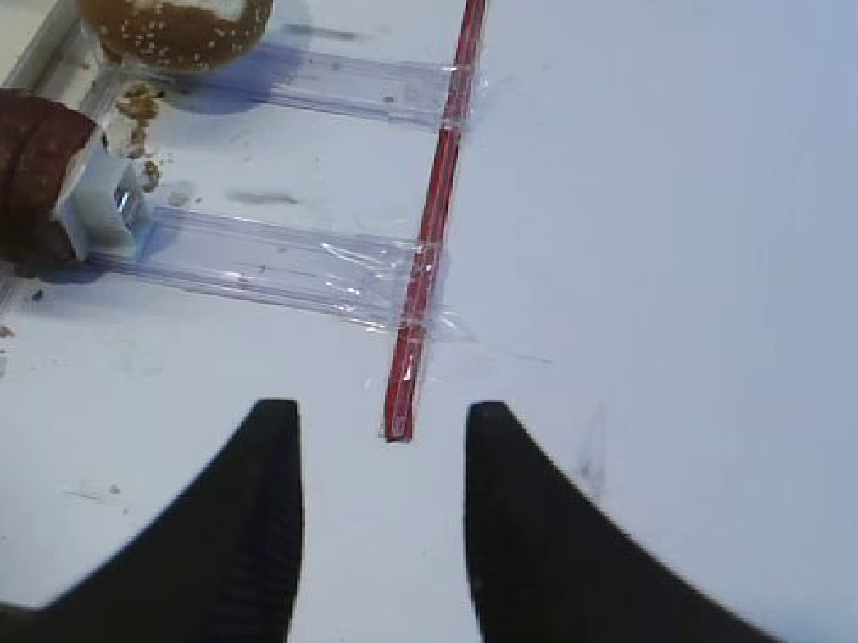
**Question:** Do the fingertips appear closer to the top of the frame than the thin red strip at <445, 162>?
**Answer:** No.

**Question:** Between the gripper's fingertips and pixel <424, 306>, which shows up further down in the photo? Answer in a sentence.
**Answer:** The gripper's fingertips are further down in the photo.

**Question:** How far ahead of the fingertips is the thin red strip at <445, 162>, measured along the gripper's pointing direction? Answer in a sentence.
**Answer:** The forward offset of the thin red strip at <445, 162> from the gripper's fingertips along the gripper's axis is 264mm.

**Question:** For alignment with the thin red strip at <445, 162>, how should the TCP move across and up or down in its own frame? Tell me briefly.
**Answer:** Move 30mm to the right and 33mm down.

